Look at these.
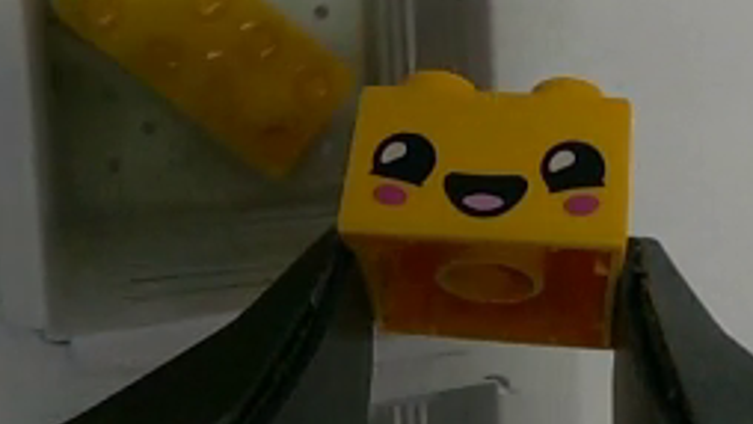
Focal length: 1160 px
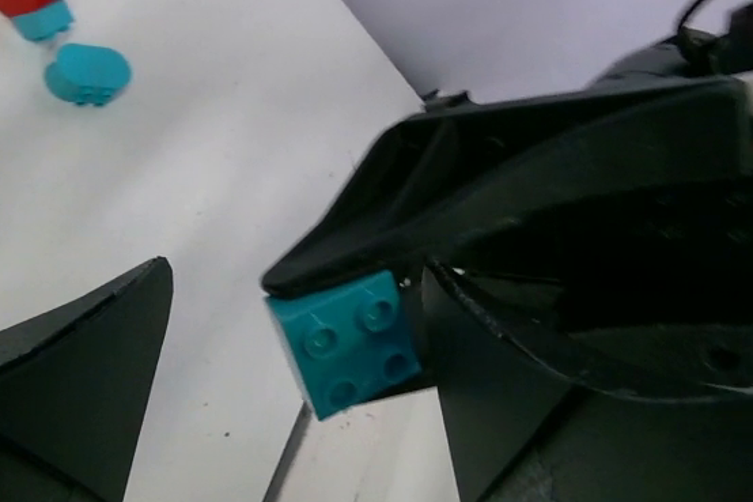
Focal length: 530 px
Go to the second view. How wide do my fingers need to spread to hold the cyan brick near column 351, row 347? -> 32 millimetres
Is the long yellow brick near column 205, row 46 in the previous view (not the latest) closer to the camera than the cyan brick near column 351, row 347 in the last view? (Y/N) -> N
